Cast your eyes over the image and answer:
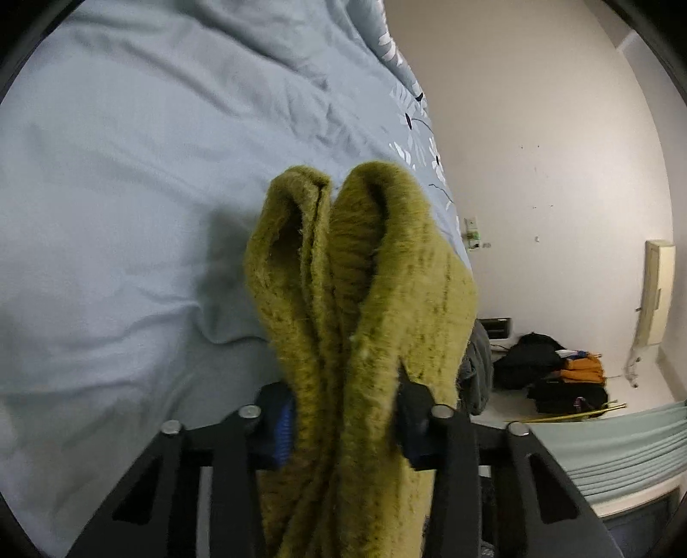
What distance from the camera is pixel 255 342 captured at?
0.495 feet

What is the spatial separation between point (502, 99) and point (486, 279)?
1.296 metres

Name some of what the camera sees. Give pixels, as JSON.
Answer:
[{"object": "bedsheet", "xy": [129, 172]}, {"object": "sweater", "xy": [365, 301]}]

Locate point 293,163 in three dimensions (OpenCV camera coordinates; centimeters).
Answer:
(-3.8, -10.2, 18.6)

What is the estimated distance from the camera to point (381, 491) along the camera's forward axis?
74mm

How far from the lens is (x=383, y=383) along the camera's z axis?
8.7 centimetres

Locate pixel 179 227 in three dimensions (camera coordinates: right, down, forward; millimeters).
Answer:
(-88, -36, 119)

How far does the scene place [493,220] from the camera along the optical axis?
1515 millimetres

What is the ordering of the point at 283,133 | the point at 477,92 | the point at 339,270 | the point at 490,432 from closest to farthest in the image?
the point at 490,432 < the point at 339,270 < the point at 283,133 < the point at 477,92

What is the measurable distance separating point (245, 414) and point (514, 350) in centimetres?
207.5

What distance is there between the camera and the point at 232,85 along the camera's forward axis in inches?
5.33

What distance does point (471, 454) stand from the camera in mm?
55

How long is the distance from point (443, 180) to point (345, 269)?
749mm

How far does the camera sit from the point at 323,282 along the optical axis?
0.339 ft

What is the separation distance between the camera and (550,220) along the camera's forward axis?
129.0 cm

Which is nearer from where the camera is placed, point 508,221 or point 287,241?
point 287,241

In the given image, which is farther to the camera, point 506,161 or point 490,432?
point 506,161

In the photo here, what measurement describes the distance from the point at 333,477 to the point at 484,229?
6.077ft
